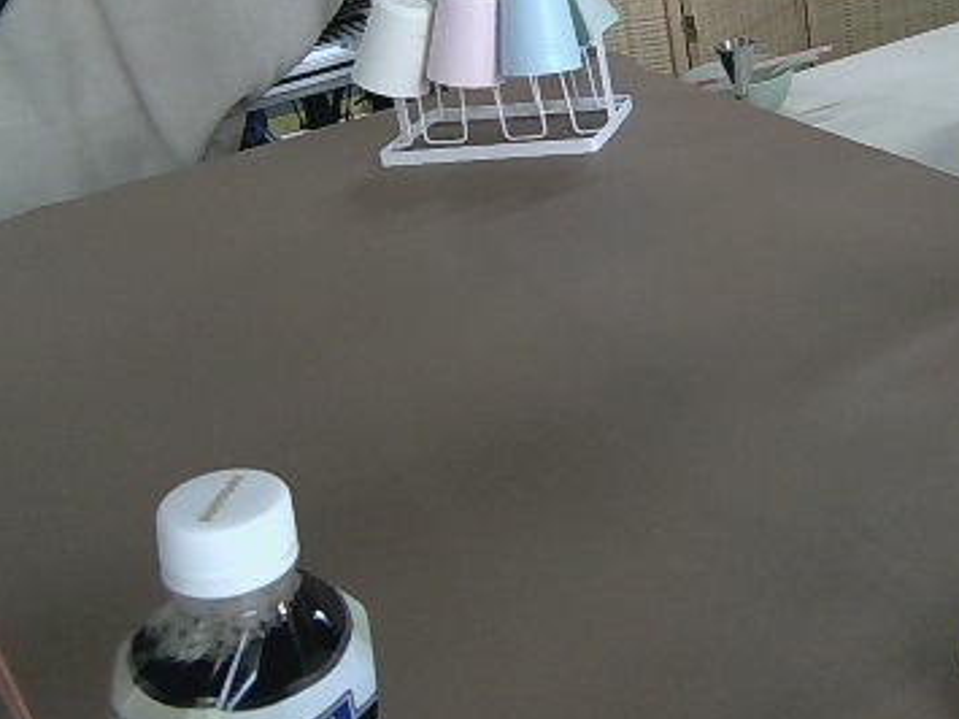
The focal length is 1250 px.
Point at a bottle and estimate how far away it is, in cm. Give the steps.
Pixel: (239, 698)
Endpoints: (113, 682), (371, 656)
Span in pixels = √((371 − 113)² + (682 − 656)²) = 259 px
Actual span ≈ 6.6 cm
Depth = focal length × actual span ÷ span in pixels = 1250 × 6.6 ÷ 259 = 31.9 cm
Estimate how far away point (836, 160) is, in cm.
102.1
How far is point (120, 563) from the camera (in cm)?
65.7
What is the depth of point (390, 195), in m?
1.137
